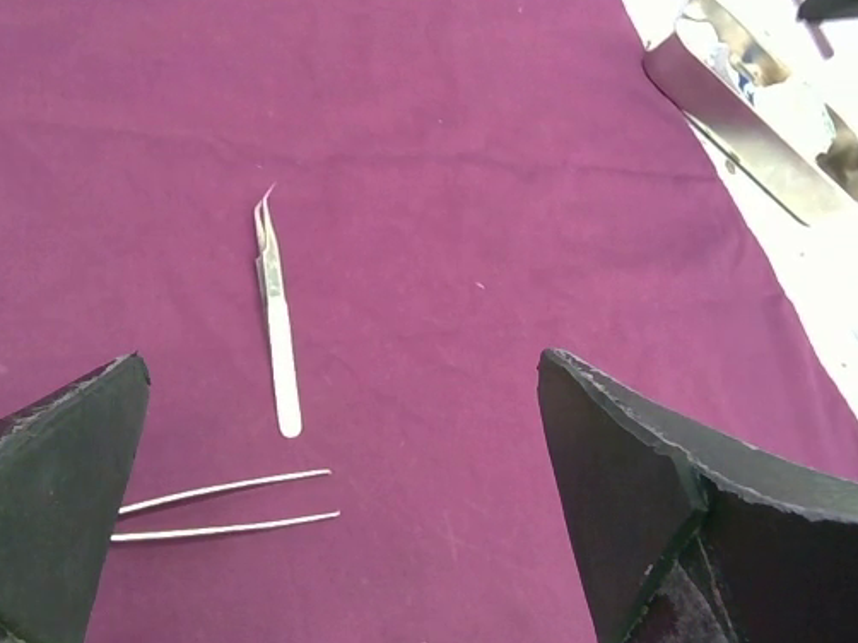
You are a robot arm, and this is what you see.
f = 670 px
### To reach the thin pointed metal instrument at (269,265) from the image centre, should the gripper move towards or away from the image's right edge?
away from

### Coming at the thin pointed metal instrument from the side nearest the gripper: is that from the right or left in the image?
right

